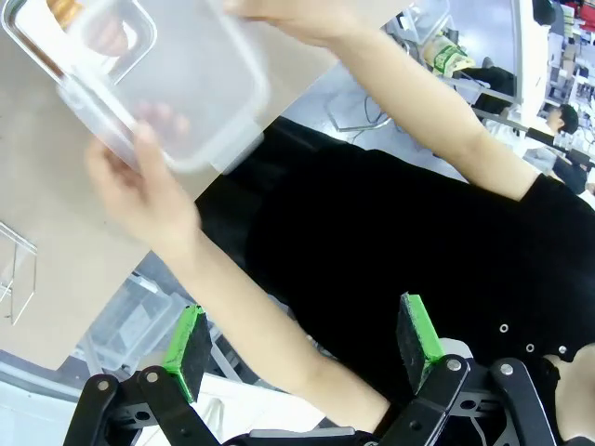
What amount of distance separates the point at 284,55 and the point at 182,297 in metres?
1.45

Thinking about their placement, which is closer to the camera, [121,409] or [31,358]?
[121,409]

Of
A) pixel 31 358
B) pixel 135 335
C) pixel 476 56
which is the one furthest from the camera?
pixel 476 56

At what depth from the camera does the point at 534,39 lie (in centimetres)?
132.4

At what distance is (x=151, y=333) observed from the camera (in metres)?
1.53

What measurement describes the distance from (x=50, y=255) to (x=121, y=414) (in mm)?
448

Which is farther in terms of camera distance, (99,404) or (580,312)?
(580,312)

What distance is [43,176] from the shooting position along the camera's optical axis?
355mm

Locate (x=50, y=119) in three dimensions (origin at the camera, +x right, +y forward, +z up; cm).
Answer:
(-31.4, 33.2, 14.1)

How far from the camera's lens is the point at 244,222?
2.154 ft

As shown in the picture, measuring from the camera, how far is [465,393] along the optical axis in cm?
8.3

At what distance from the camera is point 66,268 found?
42.8 cm

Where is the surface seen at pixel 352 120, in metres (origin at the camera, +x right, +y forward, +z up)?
(0.333, 1.965, 0.665)

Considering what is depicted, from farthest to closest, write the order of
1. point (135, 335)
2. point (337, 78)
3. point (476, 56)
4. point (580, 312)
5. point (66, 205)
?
point (476, 56) > point (337, 78) > point (135, 335) > point (66, 205) > point (580, 312)

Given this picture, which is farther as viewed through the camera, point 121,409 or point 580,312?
point 580,312

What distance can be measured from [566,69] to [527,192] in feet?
16.75

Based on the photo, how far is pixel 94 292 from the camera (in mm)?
476

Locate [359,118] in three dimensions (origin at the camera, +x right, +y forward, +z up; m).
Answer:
(0.379, 1.993, 0.688)

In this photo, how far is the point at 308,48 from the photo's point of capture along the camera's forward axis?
538 millimetres

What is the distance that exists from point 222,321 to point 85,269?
262mm

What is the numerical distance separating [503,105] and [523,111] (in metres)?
0.61

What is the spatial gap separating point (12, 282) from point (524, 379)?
57.4 centimetres

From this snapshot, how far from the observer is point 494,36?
2712mm
